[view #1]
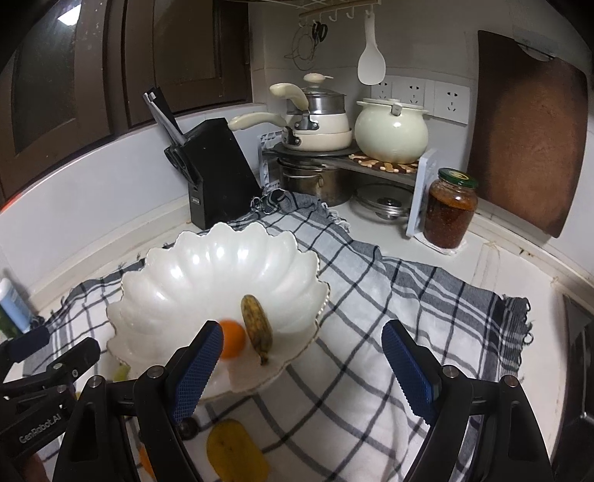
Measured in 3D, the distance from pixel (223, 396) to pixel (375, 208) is 42 centimetres.
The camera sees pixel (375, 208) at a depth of 45 centimetres.
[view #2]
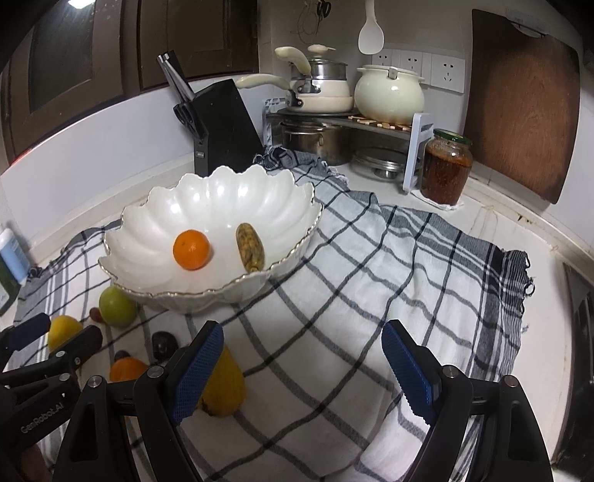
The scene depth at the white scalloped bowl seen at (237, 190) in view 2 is 38 centimetres.
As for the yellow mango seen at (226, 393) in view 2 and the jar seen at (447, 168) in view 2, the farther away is the jar.
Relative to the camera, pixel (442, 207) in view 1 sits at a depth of 37 centimetres.
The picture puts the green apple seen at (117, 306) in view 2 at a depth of 19 centimetres.
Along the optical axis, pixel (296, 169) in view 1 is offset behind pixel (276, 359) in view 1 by 31 centimetres.
